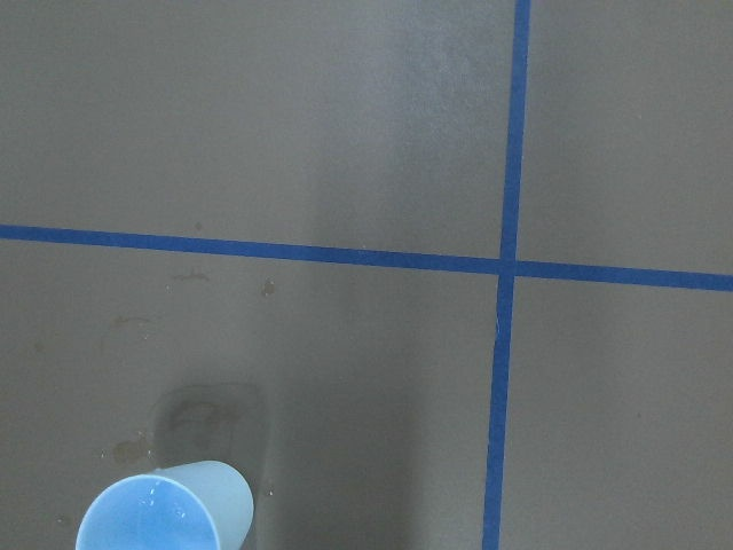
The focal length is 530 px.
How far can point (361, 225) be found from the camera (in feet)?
1.153

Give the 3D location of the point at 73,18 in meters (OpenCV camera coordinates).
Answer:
(-0.219, -0.190, 0.393)

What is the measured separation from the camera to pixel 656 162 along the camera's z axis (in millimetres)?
335

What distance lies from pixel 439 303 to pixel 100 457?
24.8cm

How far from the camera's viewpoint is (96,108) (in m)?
0.383

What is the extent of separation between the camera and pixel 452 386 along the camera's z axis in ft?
1.093

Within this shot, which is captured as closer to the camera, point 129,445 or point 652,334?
point 652,334

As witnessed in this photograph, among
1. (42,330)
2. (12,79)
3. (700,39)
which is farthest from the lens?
(12,79)

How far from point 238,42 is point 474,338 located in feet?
0.864

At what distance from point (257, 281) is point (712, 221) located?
292mm

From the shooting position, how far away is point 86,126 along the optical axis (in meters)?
0.382

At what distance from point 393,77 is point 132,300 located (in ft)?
0.773

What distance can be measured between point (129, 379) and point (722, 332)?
1.244 feet

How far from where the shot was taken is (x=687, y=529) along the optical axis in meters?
0.310

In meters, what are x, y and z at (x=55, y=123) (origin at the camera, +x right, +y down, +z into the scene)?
(-0.227, -0.110, 0.385)

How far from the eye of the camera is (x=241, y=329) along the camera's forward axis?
0.352m

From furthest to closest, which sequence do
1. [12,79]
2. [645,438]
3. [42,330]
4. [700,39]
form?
[12,79] > [42,330] > [700,39] > [645,438]

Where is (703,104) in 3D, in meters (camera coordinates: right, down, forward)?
(0.215, -0.107, 0.336)

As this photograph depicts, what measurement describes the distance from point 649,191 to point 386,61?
0.192 m

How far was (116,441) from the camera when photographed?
35.3 centimetres

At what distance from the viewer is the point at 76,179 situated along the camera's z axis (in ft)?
1.241

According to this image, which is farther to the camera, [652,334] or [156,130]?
[156,130]

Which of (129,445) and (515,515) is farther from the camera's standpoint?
(129,445)
